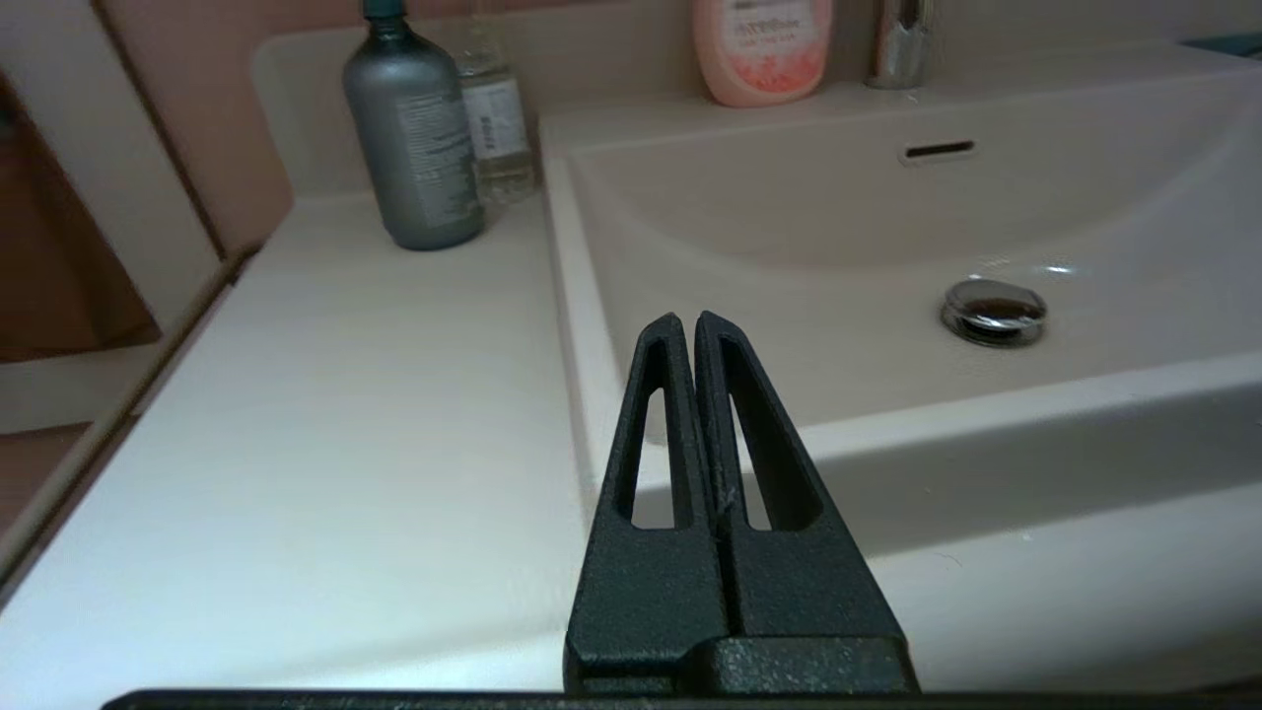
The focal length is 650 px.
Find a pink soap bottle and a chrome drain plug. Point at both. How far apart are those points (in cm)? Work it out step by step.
Pink soap bottle: pixel (760, 35), depth ≈ 49.4 cm
Chrome drain plug: pixel (992, 309), depth ≈ 46.1 cm
Difference across the image ≈ 26.6 cm
Depth difference = 49.4 − 46.1 = 3.3 cm
Distance = √(difference across the image² + depth difference²) = √(26.6² + 3.3²) = 26.8 cm
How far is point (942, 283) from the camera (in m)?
0.52
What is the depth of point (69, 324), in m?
0.58
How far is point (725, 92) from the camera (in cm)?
52.3
